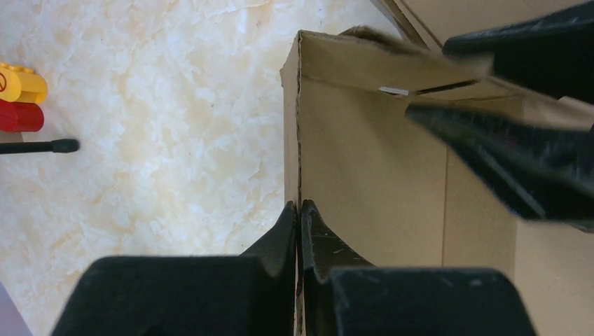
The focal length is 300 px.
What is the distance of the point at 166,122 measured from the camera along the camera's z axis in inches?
14.10

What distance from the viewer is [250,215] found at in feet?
1.14

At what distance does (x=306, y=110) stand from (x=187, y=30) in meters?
0.24

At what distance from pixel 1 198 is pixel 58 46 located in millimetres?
245

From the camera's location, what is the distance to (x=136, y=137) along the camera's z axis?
0.37m

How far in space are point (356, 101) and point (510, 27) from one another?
0.260 ft

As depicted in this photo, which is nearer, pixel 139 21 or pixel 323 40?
pixel 323 40

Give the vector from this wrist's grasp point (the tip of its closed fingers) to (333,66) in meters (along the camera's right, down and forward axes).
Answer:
(0.016, -0.070, 0.002)

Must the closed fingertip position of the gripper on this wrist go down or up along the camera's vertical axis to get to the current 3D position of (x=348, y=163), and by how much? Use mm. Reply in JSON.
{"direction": "up", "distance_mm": 22}

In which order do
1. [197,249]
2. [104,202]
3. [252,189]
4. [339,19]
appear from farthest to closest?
[104,202] → [197,249] → [252,189] → [339,19]

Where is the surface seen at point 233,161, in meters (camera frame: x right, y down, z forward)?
(-0.078, -0.008, 0.344)

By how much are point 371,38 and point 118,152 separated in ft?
1.20

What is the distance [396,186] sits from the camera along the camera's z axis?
0.625 ft

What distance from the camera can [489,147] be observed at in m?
0.13

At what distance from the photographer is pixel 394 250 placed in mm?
196

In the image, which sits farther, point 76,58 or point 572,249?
point 76,58

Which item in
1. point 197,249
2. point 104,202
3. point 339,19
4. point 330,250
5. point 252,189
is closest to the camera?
point 330,250

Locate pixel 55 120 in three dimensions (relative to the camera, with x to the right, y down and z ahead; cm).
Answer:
(-32.7, -6.3, 39.7)

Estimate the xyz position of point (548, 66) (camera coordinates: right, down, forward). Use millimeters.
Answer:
(108, -45, 132)

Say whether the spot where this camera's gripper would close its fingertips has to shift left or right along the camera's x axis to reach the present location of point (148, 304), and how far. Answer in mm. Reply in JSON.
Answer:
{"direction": "left", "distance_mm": 16}

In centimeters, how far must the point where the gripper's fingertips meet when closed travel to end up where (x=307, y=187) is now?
3.5

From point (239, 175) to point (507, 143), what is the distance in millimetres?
273

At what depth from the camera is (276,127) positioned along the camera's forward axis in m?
0.33

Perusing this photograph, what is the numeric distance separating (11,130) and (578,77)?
1.792 ft

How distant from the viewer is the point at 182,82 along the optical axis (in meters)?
0.35

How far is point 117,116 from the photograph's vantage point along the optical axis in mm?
374
